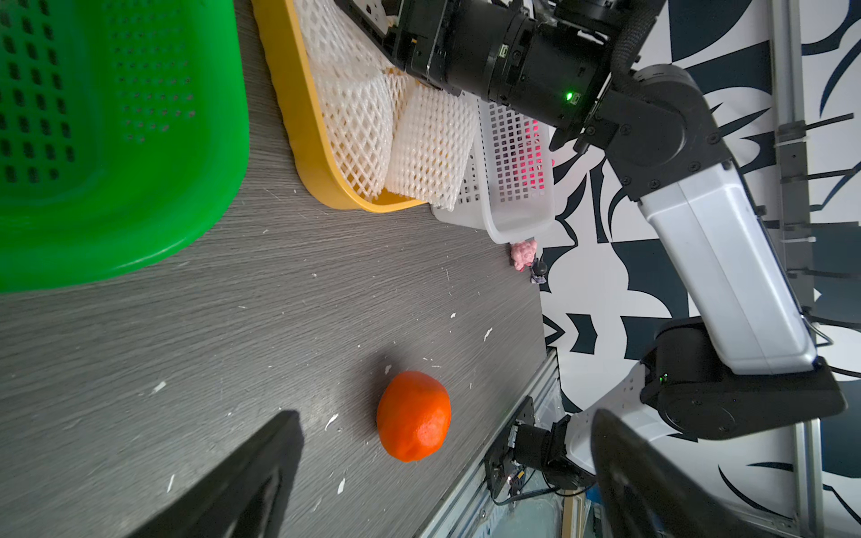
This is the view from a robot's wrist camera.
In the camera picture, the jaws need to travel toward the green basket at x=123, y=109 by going up.
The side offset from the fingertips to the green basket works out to seven inches to the left.
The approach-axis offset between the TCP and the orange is five inches.
